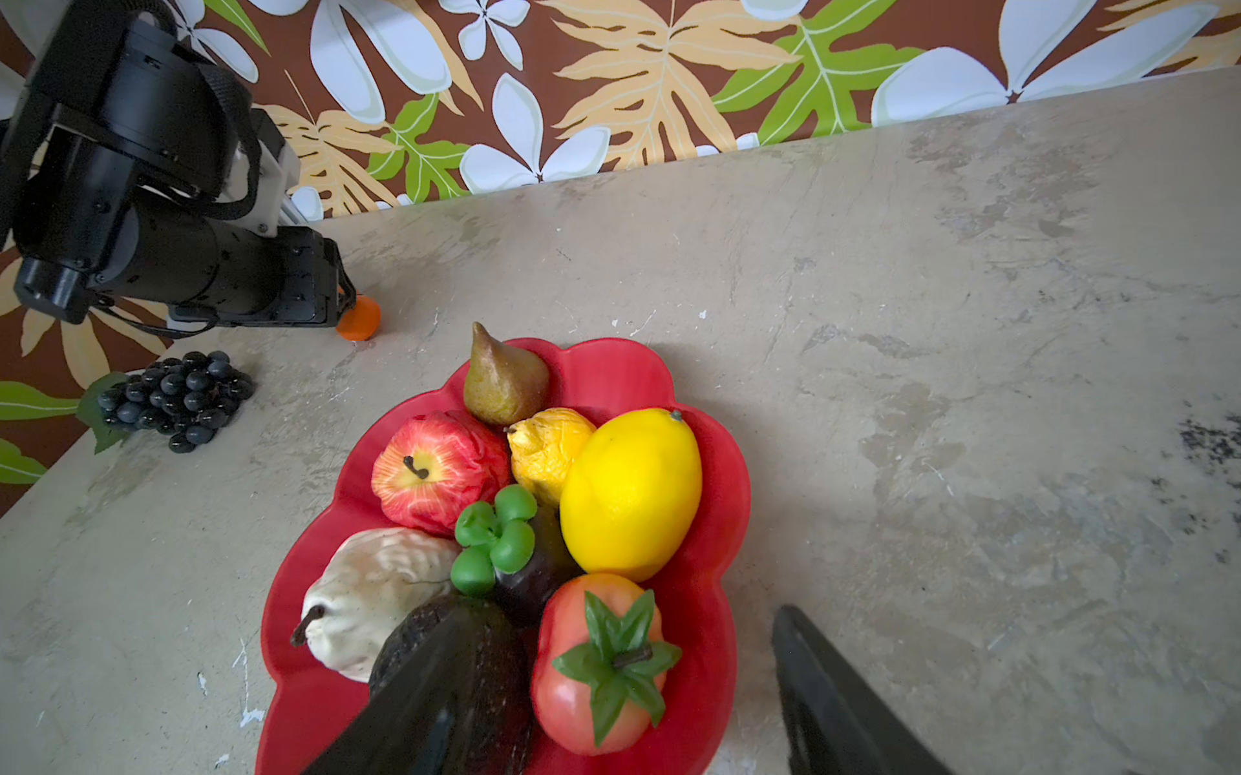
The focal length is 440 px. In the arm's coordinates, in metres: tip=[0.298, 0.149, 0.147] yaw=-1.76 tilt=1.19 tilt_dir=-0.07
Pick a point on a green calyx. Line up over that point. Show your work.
Green calyx: at (618, 663)
Spot straight below the gripper: (686, 696)
Error right in the picture ≈ -0.021 m
Error up in the picture ≈ 0.008 m
Picture right, in the arm's axes = (cos(yaw), sin(yaw)) = (cos(-1.76), sin(-1.76)) = (-0.188, -0.982)
Picture up, in the arm's axes = (-sin(yaw), cos(yaw)) = (0.982, -0.188)
Move = error right · picture right + error up · picture up = -0.021 · (-0.188, -0.982) + 0.008 · (0.982, -0.188) = (0.012, 0.019) m
Target = tip + move = (0.298, 0.149) + (0.012, 0.019) = (0.310, 0.168) m
Distance to move = √(0.012² + 0.019²) = 0.022 m
Lined up already (within 0.02 m)? 0.022 ≥ 0.02, so no
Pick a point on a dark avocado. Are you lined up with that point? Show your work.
Dark avocado: at (446, 717)
Spot straight below the gripper: (686, 696)
Error right in the picture ≈ -0.029 m
Error up in the picture ≈ -0.014 m
Picture right, in the arm's axes = (cos(yaw), sin(yaw)) = (cos(-1.76), sin(-1.76)) = (-0.188, -0.982)
Picture up, in the arm's axes = (-sin(yaw), cos(yaw)) = (0.982, -0.188)
Move = error right · picture right + error up · picture up = -0.029 · (-0.188, -0.982) + (-0.014) · (0.982, -0.188) = (-0.008, 0.031) m
Target = tip + move = (0.298, 0.149) + (-0.008, 0.031) = (0.290, 0.180) m
Distance to move = √((-0.008)² + 0.031²) = 0.032 m
Lined up (within 0.02 m)? 0.032 ≥ 0.02, so no
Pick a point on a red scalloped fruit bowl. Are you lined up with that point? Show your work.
Red scalloped fruit bowl: at (609, 375)
Spot straight below the gripper: (686, 696)
Error right in the picture ≈ -0.031 m
Error up in the picture ≈ 0.160 m
Picture right, in the arm's axes = (cos(yaw), sin(yaw)) = (cos(-1.76), sin(-1.76)) = (-0.188, -0.982)
Picture up, in the arm's axes = (-sin(yaw), cos(yaw)) = (0.982, -0.188)
Move = error right · picture right + error up · picture up = -0.031 · (-0.188, -0.982) + 0.160 · (0.982, -0.188) = (0.163, 0.000) m
Target = tip + move = (0.298, 0.149) + (0.163, 0.000) = (0.461, 0.149) m
Distance to move = √(0.163² + 0.000²) = 0.163 m
Lined up (within 0.02 m)? 0.163 ≥ 0.02, so no
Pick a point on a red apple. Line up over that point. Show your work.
Red apple: at (441, 466)
Spot straight below the gripper: (686, 696)
Error right in the picture ≈ -0.114 m
Error up in the picture ≈ 0.097 m
Picture right, in the arm's axes = (cos(yaw), sin(yaw)) = (cos(-1.76), sin(-1.76)) = (-0.188, -0.982)
Picture up, in the arm's axes = (-sin(yaw), cos(yaw)) = (0.982, -0.188)
Move = error right · picture right + error up · picture up = -0.114 · (-0.188, -0.982) + 0.097 · (0.982, -0.188) = (0.117, 0.094) m
Target = tip + move = (0.298, 0.149) + (0.117, 0.094) = (0.415, 0.243) m
Distance to move = √(0.117² + 0.094²) = 0.150 m
Lined up already (within 0.02 m)? 0.150 ≥ 0.02, so no
